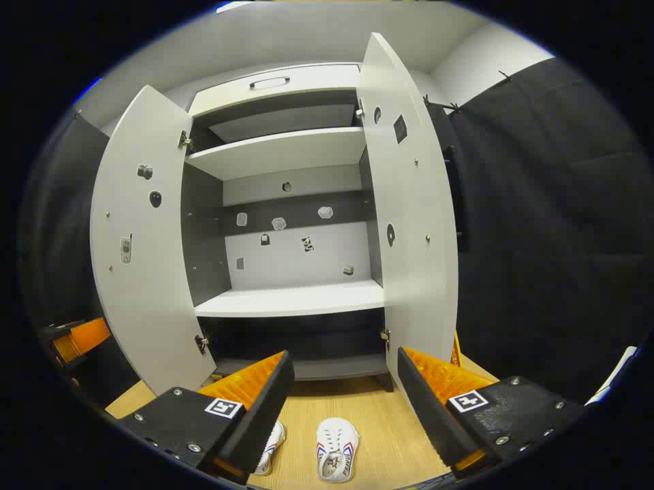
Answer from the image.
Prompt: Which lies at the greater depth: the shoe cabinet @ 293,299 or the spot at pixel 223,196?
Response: the spot at pixel 223,196

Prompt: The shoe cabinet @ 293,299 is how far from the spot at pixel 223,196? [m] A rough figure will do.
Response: 0.50 metres

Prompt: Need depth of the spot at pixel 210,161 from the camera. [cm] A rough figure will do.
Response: 51 centimetres

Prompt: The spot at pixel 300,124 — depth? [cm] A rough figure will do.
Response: 63 centimetres

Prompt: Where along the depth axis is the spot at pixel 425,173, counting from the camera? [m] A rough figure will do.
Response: 0.20 metres

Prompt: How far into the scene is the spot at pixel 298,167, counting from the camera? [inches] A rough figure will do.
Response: 27 inches

